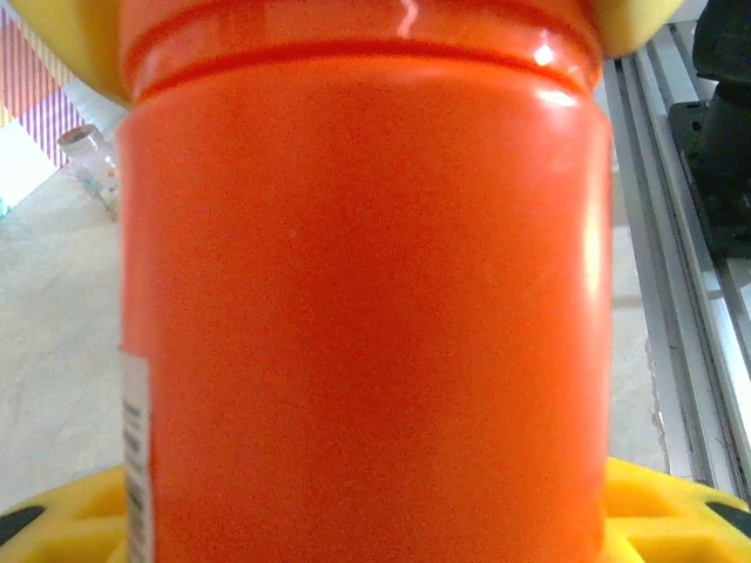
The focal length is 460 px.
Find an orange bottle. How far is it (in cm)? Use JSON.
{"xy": [366, 199], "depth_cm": 4.4}
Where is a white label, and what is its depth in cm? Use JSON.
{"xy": [136, 393], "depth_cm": 5.3}
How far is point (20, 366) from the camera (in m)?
0.380
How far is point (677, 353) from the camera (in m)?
0.281
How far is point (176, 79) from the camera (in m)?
0.048
